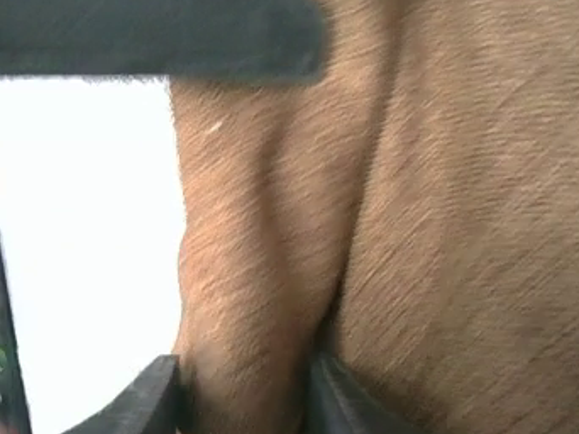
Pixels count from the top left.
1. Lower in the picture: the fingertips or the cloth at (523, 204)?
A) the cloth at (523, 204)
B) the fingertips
B) the fingertips
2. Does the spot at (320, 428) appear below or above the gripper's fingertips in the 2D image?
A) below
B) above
A) below
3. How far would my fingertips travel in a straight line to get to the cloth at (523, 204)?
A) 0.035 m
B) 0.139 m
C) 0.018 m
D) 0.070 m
D) 0.070 m
